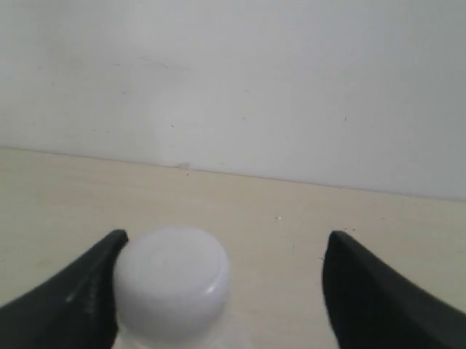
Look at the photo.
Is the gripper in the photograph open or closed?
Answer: The gripper is open.
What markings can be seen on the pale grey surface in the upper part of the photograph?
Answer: A few small dark specks
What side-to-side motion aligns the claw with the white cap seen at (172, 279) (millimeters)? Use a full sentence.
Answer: The off-center distance of the white cap seen at (172, 279) from the gripper centerline is 15 mm left.
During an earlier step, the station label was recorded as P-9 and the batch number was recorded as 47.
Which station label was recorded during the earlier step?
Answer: The recorded station label was P-9.
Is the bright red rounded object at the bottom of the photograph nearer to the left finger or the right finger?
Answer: The rounded object is white rather than bright red, and it is nearer to the left finger.
